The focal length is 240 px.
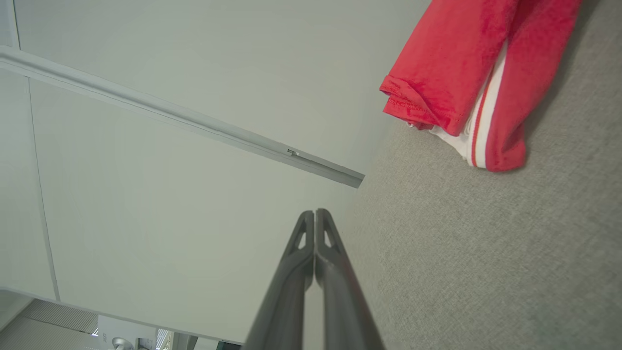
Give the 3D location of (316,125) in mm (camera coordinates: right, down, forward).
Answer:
(12, -199, 688)

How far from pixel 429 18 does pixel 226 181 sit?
2.219 ft

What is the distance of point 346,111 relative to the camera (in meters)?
0.670

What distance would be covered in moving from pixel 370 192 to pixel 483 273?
0.238 m

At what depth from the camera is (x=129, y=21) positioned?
55.5 centimetres

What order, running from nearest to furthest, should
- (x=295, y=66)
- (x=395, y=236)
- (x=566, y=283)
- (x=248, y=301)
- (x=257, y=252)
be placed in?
(x=566, y=283), (x=395, y=236), (x=295, y=66), (x=257, y=252), (x=248, y=301)

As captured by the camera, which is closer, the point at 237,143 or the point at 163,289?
the point at 237,143

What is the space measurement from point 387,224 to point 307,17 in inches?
21.33

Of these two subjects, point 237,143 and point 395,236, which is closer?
point 395,236

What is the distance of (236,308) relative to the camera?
1.051 metres

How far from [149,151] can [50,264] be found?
697 millimetres

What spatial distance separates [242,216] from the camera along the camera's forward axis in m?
0.837

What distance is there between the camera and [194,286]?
98.1 cm

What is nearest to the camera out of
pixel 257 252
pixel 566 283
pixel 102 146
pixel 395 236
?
pixel 566 283

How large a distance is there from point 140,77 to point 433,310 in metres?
0.802

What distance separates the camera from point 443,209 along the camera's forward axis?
0.709 ft

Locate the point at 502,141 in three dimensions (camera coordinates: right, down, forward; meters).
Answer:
(0.131, -0.037, 0.162)

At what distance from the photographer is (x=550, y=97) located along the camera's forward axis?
15.6 centimetres

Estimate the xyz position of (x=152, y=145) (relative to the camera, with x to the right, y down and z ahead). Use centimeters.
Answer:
(-47.2, -14.8, 70.6)

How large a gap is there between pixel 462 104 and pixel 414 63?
0.295ft

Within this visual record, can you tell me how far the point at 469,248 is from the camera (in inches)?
7.07

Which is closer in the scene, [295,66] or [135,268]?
[295,66]

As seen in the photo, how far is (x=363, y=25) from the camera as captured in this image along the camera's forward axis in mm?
572
